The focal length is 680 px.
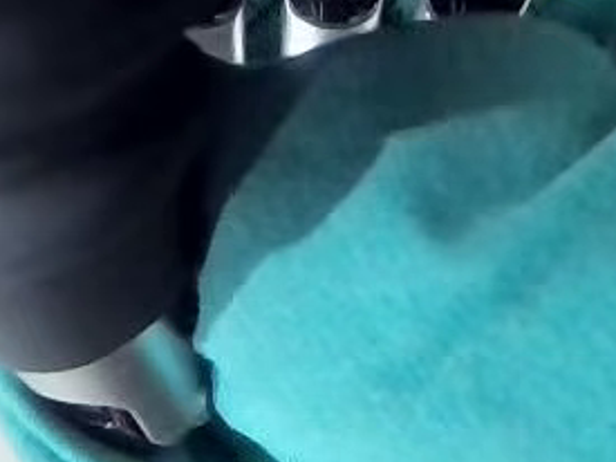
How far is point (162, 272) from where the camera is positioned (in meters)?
0.075

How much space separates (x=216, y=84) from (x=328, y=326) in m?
0.028

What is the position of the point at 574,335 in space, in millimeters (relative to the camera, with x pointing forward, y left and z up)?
(67, -25, -10)

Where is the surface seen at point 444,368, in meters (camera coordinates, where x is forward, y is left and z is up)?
(0.073, -0.014, -0.015)

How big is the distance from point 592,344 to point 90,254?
50 mm

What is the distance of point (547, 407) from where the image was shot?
0.236 ft

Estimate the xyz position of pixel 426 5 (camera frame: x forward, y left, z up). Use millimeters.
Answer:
(99, -16, 31)

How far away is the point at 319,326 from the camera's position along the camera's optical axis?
0.246 ft

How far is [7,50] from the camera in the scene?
0.046m

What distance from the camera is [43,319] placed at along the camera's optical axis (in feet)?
0.239

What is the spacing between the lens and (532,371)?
7.0cm

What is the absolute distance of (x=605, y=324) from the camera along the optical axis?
65mm

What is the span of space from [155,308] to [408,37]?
3.9 centimetres

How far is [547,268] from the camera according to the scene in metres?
0.066

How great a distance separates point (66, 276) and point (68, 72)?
0.027 meters

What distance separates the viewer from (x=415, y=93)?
6.7 centimetres

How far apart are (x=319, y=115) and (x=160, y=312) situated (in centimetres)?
2.9
